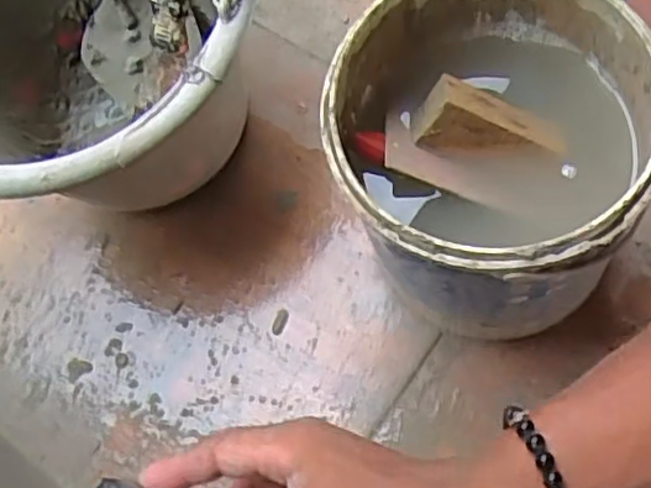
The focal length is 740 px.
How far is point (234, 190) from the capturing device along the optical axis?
1.956 ft

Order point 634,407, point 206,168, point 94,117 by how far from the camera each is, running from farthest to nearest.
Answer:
point 94,117 → point 206,168 → point 634,407

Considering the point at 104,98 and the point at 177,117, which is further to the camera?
the point at 104,98

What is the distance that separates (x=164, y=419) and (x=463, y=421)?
7.98 inches

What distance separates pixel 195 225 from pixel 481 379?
245 millimetres

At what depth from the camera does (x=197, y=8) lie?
0.582 meters

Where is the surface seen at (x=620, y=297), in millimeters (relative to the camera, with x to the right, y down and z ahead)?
(209, 38, 508)

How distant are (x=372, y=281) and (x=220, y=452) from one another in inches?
8.81

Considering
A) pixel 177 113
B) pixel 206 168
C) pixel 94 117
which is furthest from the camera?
pixel 94 117

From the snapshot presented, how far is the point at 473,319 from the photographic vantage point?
0.521 meters

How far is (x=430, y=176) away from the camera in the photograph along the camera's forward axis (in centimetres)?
42.2

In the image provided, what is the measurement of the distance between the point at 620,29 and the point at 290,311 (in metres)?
0.299

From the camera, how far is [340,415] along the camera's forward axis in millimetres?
517

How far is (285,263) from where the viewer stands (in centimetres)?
56.5

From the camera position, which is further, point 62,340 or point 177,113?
point 62,340

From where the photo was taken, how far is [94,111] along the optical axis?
24.41 inches

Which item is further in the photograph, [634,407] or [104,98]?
[104,98]

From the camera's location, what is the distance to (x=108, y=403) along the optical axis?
54.8cm

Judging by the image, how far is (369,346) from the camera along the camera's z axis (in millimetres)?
529

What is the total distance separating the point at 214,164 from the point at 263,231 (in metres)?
0.064

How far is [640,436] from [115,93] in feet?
1.519

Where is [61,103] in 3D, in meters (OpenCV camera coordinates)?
(-0.209, -0.115, 0.619)

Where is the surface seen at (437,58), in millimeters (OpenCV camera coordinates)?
(73, -120, 465)
